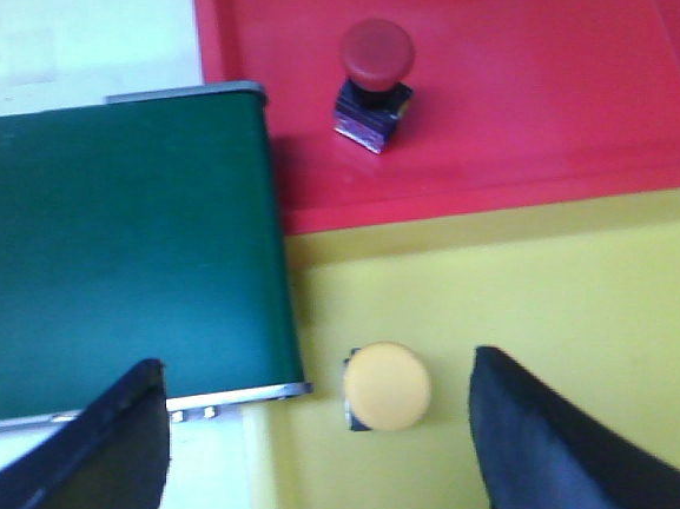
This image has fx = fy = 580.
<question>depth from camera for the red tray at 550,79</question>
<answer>38.3 centimeters</answer>
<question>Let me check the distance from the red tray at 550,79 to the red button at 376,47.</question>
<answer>15.1 centimeters</answer>
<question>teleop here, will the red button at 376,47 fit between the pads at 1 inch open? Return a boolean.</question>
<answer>false</answer>
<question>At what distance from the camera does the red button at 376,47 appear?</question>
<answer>29.5 centimeters</answer>
